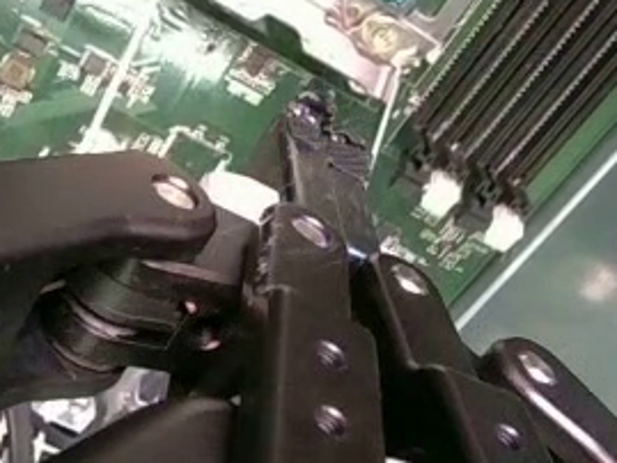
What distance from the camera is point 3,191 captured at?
0.095m

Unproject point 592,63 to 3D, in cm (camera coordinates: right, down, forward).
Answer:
(7.0, -4.2, 22.9)

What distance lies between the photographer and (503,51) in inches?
8.95

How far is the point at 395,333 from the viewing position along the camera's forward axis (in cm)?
11.7

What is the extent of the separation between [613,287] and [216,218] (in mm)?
130

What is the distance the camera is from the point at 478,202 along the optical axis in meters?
0.235

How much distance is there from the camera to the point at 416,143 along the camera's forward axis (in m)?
0.229

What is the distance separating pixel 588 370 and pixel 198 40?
0.397 ft

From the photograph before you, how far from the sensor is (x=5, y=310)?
9.4 cm

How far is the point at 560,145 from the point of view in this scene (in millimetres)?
240

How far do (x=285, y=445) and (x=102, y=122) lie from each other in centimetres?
17.2

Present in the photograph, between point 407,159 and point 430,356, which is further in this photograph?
point 407,159

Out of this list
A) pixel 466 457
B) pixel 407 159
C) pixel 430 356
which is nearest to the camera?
pixel 466 457

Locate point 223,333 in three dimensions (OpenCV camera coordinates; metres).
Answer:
(-0.011, 0.013, 0.115)

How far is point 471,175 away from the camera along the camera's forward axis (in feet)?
0.781

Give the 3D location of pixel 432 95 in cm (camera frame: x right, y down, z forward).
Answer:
(3.1, -3.5, 23.2)

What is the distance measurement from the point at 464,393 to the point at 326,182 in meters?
0.057

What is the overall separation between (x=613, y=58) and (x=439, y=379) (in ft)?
0.493

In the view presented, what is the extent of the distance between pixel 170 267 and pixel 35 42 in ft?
0.435

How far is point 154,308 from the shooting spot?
0.112 metres

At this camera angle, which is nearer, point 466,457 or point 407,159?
point 466,457

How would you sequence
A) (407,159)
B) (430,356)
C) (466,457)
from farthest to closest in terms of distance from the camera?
(407,159) → (430,356) → (466,457)
